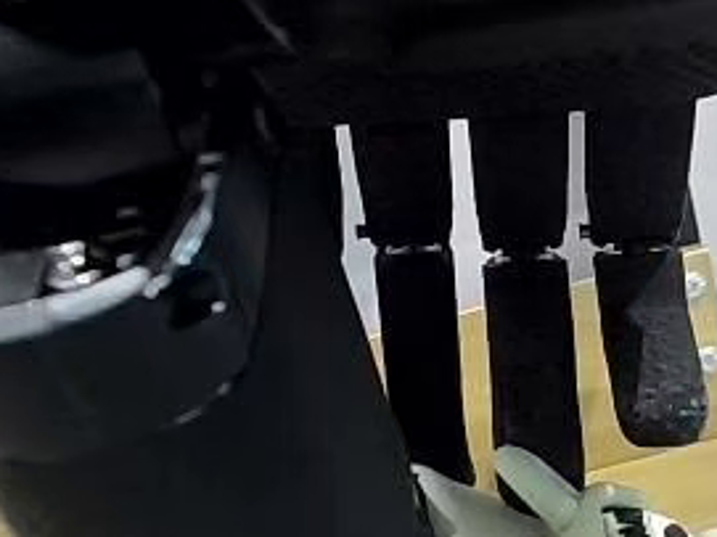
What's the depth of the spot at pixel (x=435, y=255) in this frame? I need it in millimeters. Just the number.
148
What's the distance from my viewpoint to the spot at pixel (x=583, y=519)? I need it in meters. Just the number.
0.120
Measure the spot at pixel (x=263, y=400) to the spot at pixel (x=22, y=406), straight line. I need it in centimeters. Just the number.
1.6
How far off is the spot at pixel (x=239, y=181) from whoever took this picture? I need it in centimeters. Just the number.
5.9
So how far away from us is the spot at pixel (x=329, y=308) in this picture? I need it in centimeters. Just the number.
6.6
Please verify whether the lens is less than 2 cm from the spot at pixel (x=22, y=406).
nope
